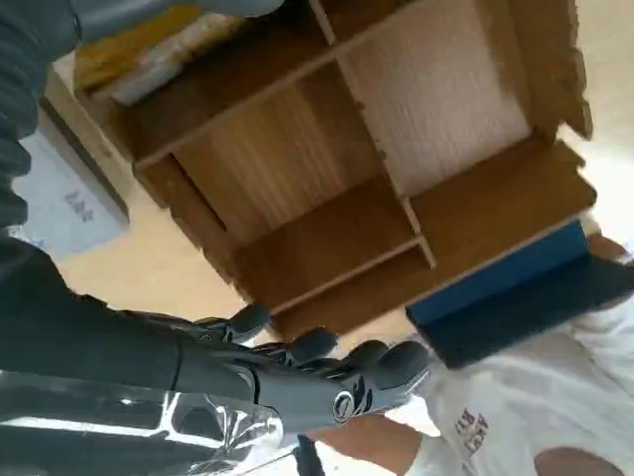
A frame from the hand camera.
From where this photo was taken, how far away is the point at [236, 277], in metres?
0.238 m
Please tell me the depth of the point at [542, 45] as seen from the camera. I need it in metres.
0.215 m
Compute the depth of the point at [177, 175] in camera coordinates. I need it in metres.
0.225 m
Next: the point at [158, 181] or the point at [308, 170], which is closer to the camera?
the point at [158, 181]
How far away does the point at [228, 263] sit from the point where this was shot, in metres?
0.239 m
